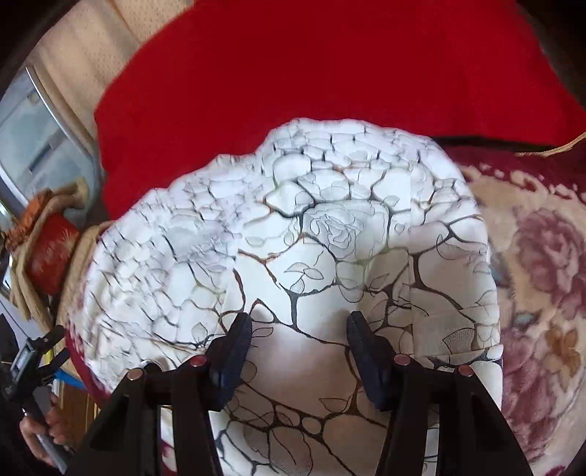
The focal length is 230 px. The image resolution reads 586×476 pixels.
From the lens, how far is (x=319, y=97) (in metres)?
0.286

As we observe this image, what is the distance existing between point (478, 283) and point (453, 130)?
25.8cm

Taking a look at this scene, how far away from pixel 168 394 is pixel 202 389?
14mm

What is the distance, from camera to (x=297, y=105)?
0.993ft

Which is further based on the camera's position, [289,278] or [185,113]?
[185,113]

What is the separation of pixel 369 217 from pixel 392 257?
38 millimetres

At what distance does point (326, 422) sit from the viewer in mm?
95

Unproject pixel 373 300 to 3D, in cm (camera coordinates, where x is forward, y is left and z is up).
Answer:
(13.8, -5.0, -3.0)

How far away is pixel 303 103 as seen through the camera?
0.979ft

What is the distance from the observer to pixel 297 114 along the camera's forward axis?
30.8 centimetres

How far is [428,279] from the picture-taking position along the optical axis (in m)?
0.125

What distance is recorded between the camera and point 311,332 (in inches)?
5.29

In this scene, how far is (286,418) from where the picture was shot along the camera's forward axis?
0.338ft

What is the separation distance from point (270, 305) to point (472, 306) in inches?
5.25

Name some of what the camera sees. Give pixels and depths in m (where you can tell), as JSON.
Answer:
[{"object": "red bedspread", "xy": [311, 66], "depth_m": 0.268}, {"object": "white garment", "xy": [293, 227]}, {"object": "floral blanket", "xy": [542, 264]}, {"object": "red cushion", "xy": [51, 253]}]

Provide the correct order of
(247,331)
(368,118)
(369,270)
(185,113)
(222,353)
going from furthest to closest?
(185,113), (368,118), (369,270), (247,331), (222,353)

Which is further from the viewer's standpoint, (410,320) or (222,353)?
(410,320)

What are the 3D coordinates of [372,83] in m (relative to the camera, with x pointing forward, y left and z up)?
(0.247, -0.112, 0.249)
